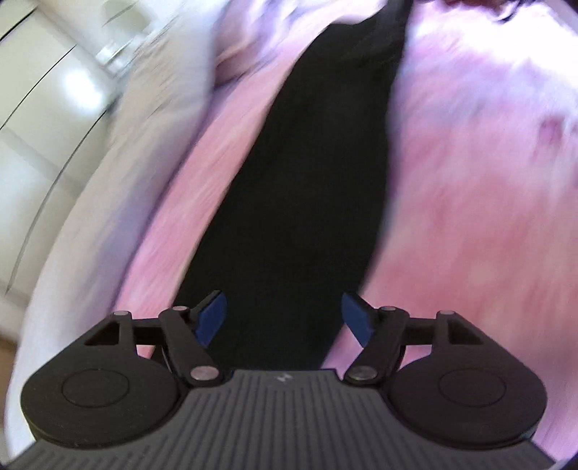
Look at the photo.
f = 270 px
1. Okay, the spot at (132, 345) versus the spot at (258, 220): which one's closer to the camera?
The spot at (132, 345)
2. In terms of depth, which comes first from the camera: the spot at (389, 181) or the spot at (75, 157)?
The spot at (389, 181)
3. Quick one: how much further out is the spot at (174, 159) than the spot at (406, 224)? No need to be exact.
About 328 millimetres
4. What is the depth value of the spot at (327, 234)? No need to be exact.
About 248 millimetres
